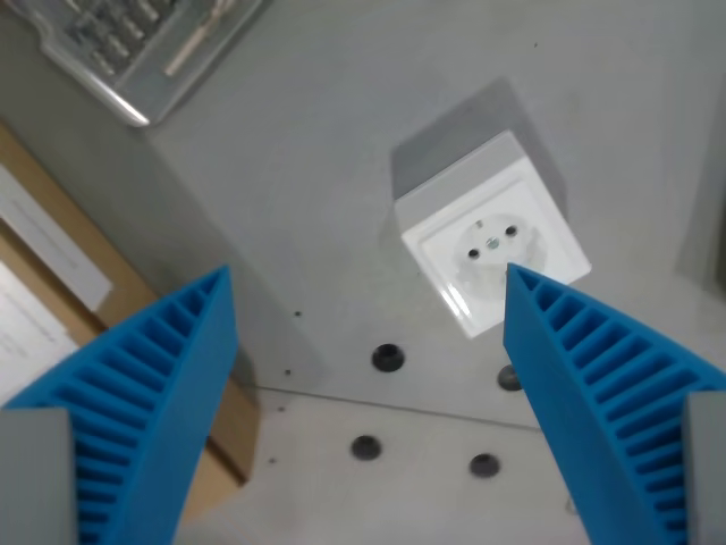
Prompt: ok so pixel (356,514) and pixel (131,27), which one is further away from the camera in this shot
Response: Pixel (356,514)

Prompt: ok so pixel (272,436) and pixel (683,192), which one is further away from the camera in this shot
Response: Pixel (272,436)

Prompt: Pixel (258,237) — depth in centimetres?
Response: 34.5 cm

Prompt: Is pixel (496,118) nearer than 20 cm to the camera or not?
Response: No

